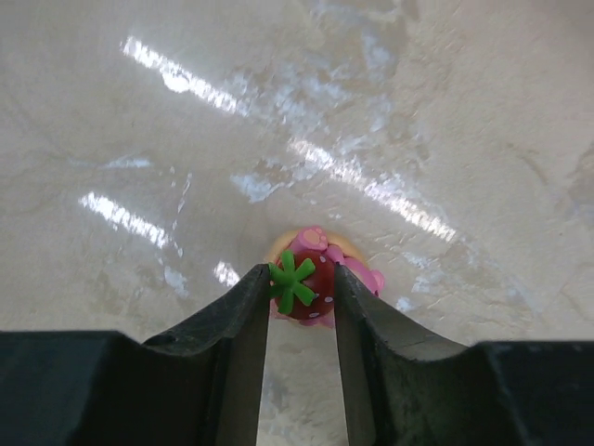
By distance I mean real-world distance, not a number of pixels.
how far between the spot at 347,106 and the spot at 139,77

115 millimeters

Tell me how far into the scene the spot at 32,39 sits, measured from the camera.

193 millimeters

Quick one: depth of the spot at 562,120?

214 millimeters

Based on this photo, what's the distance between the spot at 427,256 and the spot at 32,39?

249 millimeters

